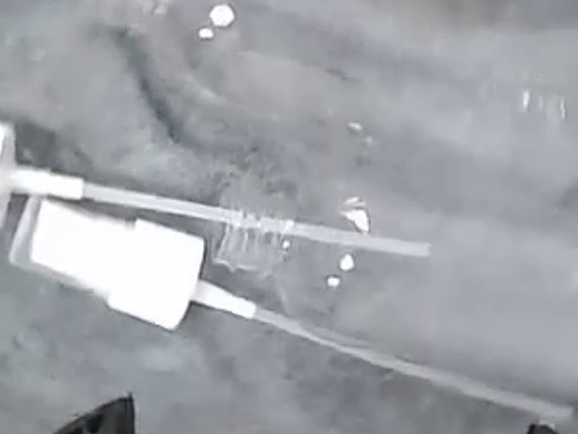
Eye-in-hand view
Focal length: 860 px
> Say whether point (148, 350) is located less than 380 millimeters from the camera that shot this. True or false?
True.
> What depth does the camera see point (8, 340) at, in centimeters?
21.5 centimeters.
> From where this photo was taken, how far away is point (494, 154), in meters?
0.235 meters.
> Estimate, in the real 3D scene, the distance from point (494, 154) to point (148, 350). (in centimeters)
10.5 centimeters.
